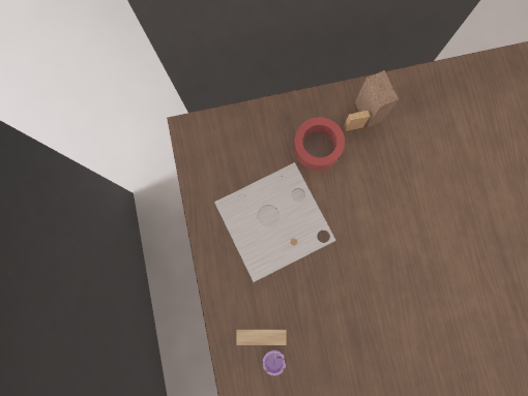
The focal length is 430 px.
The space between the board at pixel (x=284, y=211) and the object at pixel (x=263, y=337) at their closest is 0.10 meters.
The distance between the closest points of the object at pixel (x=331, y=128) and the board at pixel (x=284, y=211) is 0.01 meters.
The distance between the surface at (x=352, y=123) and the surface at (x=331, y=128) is 0.05 meters.
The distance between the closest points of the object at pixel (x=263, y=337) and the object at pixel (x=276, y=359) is 0.01 meters.
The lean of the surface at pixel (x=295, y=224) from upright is 90 deg.
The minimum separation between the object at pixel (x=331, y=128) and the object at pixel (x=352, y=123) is 0.02 meters.
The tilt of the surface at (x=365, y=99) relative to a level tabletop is 90 deg.
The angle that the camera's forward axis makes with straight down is 10 deg.
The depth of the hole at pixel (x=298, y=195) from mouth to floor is 0.01 meters.
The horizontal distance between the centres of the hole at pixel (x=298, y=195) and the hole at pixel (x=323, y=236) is 0.11 meters.
